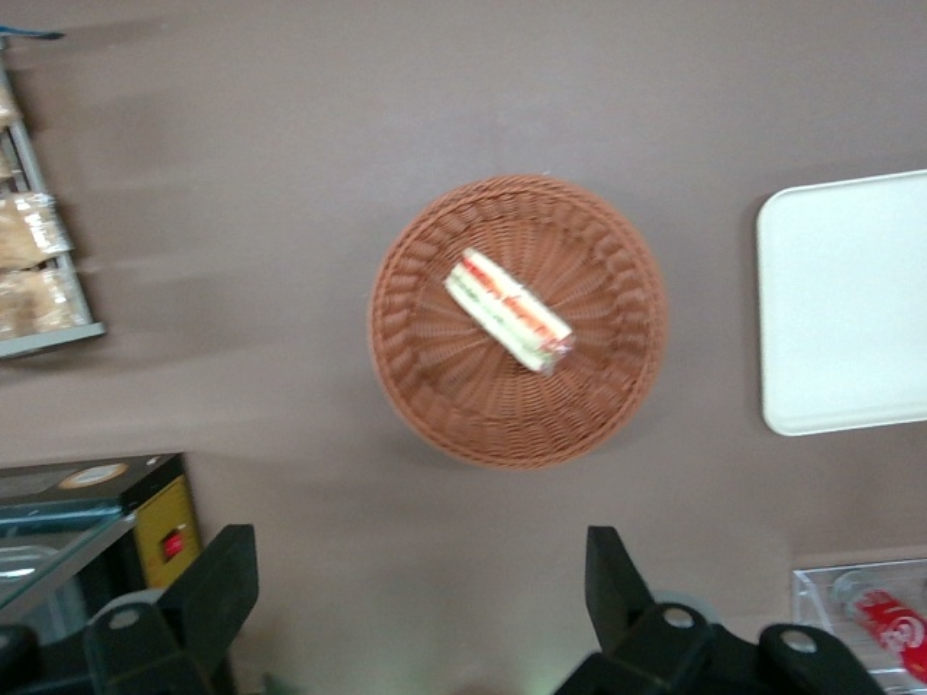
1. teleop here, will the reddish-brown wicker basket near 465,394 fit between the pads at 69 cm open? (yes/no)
yes
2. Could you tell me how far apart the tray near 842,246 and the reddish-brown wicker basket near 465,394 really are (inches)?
16.6 in
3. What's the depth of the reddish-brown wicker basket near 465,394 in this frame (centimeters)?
61.1 cm
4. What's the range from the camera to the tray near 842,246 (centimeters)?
57.7 cm
